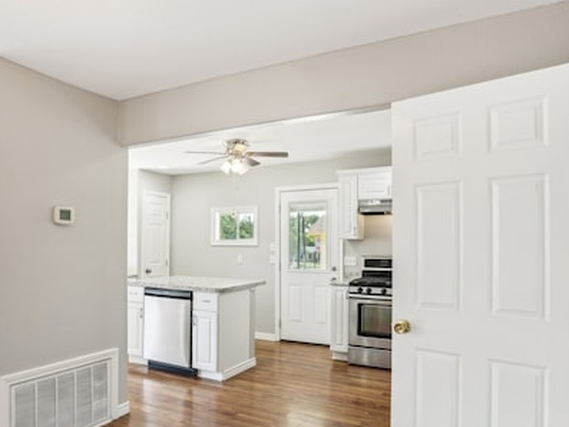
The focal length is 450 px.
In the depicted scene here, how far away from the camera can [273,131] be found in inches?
183

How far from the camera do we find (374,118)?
4.27 metres

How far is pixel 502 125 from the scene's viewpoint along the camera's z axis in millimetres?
2101

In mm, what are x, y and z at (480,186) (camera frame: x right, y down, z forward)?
(851, -110, 2124)

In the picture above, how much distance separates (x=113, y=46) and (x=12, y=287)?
5.13 ft

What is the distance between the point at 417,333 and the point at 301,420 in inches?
62.0

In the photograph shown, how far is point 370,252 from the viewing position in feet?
19.3

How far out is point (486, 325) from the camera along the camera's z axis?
208cm

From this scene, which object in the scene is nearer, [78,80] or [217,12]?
[217,12]

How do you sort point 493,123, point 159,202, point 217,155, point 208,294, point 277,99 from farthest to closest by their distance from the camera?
point 159,202 > point 217,155 > point 208,294 > point 277,99 > point 493,123

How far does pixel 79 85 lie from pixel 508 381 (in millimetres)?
3067

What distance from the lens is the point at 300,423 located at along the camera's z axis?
330cm

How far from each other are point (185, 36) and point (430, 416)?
2298 millimetres

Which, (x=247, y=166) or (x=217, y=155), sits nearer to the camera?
(x=247, y=166)

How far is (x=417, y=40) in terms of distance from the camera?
2508 millimetres

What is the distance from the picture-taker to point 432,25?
2.43m

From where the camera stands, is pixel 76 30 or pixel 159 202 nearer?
pixel 76 30

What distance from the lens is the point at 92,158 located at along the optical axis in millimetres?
3130

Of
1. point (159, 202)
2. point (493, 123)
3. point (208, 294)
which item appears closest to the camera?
point (493, 123)

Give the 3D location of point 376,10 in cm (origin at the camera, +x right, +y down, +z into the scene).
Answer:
(42, -96, 227)

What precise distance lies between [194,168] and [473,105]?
4.82 meters

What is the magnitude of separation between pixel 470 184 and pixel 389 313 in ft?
10.3

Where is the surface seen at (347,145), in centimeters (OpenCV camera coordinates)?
(69, -77, 533)
